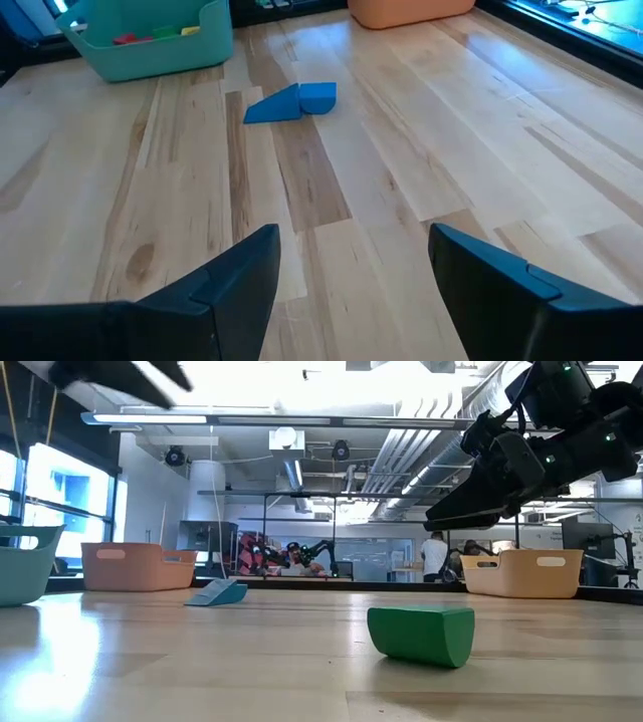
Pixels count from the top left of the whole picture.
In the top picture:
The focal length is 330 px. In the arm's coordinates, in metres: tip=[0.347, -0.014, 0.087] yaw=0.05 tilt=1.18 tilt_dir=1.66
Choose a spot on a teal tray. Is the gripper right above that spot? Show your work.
Teal tray: pixel (151, 45)
Going straight down, the gripper lands at: (365, 348)
Error right in the image ≈ -0.238 m
Error up in the image ≈ 0.347 m
Image right, in the arm's axes = (cos(yaw), sin(yaw)) = (cos(0.05), sin(0.05)) = (0.999, 0.050)
Image up, in the arm's axes = (-sin(yaw), cos(yaw)) = (-0.050, 0.999)
Move = error right · image right + error up · image up = -0.238 · (0.999, 0.050) + 0.347 · (-0.050, 0.999) = (-0.255, 0.335) m
Goal = tip + move = (0.347, -0.014) + (-0.255, 0.335) = (0.092, 0.321) m
Distance to move = √((-0.255)² + 0.335²) = 0.421 m
Lined up (within 0.02 m)? 0.421 ≥ 0.02, so no
